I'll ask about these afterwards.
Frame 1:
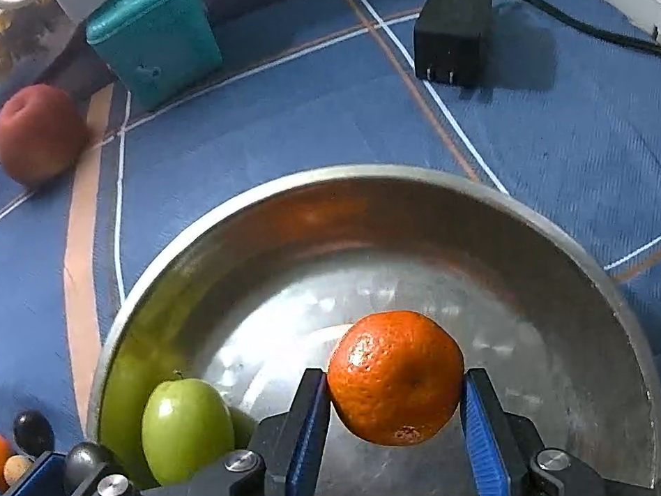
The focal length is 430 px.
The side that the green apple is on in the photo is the left.
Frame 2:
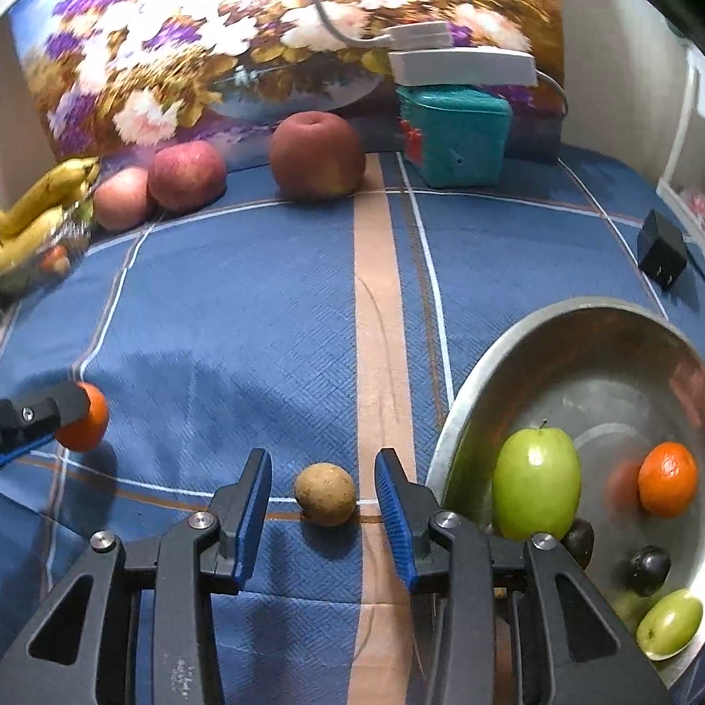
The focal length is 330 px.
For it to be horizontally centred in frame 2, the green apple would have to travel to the left.
